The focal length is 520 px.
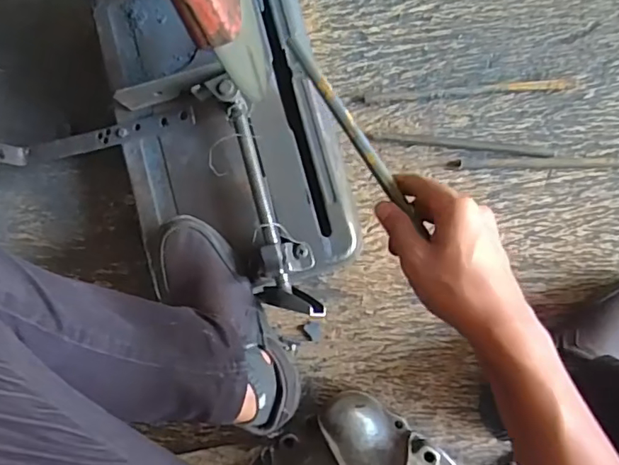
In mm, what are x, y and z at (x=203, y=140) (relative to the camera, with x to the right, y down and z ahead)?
(-129, -112, 637)

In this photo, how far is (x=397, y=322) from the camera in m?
0.67

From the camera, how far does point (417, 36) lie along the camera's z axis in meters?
0.68

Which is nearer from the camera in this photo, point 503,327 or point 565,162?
point 503,327

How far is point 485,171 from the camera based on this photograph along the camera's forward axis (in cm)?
66.0

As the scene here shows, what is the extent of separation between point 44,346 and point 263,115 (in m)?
0.38

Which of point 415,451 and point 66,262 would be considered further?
point 66,262

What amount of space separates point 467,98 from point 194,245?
0.38 meters

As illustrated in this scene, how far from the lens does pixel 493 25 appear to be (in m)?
0.67

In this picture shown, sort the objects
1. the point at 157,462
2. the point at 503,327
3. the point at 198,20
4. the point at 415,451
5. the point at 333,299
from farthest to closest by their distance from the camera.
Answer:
the point at 333,299 → the point at 415,451 → the point at 157,462 → the point at 503,327 → the point at 198,20

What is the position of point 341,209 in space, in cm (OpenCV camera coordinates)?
(3.8, -2.7, 61.2)

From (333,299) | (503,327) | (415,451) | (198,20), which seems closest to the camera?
(198,20)

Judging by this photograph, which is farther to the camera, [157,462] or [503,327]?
[157,462]

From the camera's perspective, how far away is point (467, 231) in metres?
0.34

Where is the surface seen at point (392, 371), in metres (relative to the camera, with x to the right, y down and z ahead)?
(0.105, 0.176, 0.663)

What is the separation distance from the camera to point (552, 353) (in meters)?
0.32

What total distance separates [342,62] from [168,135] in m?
0.25

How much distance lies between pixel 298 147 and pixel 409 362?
0.990ft

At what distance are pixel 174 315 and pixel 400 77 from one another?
1.372 feet

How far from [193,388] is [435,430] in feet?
1.11

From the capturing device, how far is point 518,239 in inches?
25.52

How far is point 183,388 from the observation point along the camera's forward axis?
45.2 centimetres

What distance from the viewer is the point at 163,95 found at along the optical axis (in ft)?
2.04
